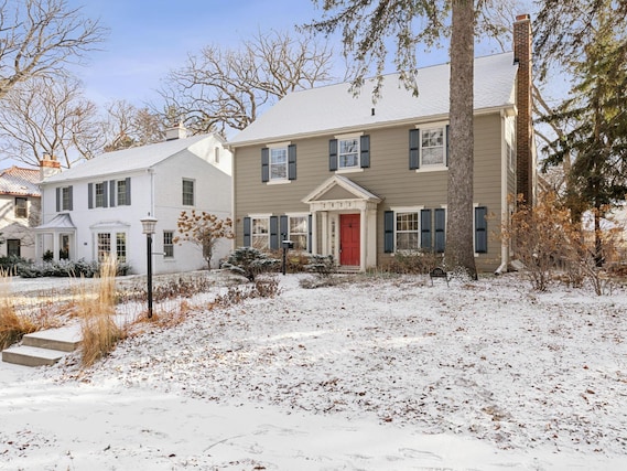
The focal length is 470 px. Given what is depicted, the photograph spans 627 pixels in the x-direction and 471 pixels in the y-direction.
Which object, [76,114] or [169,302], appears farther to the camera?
[76,114]

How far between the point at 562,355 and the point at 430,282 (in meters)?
4.70

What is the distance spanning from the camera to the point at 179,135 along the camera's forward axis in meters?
21.5

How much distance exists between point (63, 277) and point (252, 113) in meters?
14.1

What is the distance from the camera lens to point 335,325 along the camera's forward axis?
6.12m

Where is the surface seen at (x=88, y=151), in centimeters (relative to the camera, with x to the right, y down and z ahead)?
(-1460, -544, 2983)

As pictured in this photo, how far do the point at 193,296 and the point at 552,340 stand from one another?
19.7ft

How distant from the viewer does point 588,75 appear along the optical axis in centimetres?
1361

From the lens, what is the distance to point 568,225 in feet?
24.6

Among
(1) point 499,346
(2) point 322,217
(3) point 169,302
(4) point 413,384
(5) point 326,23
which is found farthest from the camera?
(2) point 322,217

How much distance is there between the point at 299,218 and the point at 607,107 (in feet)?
29.6

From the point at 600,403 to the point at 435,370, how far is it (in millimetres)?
1344

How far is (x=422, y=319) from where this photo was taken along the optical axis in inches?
250

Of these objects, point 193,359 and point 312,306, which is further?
point 312,306

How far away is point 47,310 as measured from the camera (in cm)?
785

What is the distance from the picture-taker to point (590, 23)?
933 centimetres

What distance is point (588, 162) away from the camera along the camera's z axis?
12130mm

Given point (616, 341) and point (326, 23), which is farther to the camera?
point (326, 23)

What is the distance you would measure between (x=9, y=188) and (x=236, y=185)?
13.9 meters

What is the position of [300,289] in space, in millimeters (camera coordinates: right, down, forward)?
(-268, 1085, 9363)

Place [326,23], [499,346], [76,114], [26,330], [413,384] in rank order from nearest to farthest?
[413,384] → [499,346] → [26,330] → [326,23] → [76,114]

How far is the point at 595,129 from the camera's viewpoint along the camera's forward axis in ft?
41.6

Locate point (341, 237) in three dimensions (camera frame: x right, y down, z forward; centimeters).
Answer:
(89, 7, 1522)
